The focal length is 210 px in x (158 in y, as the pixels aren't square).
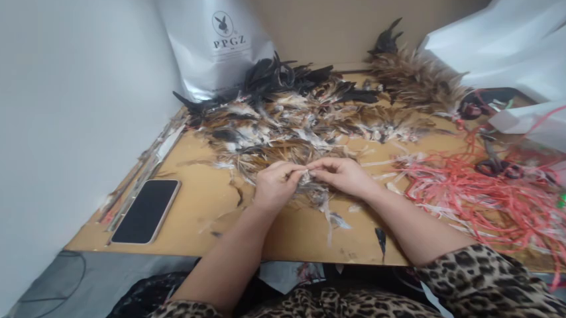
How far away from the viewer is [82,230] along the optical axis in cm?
38.9

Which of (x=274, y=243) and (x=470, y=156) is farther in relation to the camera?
(x=470, y=156)

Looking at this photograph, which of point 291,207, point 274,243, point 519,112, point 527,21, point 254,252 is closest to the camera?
point 254,252

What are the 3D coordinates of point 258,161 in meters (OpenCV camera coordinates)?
(-0.052, 0.007, 0.448)

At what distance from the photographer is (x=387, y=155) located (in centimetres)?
45.7

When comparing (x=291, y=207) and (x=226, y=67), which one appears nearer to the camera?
(x=291, y=207)

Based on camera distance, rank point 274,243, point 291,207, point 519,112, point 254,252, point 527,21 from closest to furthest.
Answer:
1. point 254,252
2. point 274,243
3. point 291,207
4. point 519,112
5. point 527,21

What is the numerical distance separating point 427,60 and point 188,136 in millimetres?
711

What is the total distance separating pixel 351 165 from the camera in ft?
1.082

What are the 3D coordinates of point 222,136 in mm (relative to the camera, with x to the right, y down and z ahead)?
(-138, -70, 478)

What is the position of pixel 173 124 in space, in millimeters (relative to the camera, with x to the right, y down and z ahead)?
(-316, -132, 603)

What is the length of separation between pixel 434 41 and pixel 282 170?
0.737 metres

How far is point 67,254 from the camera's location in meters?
1.045

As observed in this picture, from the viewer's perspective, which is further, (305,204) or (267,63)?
(267,63)

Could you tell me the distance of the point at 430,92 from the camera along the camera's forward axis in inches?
20.59

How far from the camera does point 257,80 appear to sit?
1.938 ft

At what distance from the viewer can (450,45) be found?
0.622 meters

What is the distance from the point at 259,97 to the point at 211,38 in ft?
0.661

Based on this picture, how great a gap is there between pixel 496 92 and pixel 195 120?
80.1 cm

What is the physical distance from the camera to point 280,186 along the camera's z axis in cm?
31.8

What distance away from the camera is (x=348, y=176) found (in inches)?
12.93

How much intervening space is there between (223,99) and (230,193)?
381 millimetres

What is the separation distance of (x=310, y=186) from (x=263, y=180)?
0.350 feet
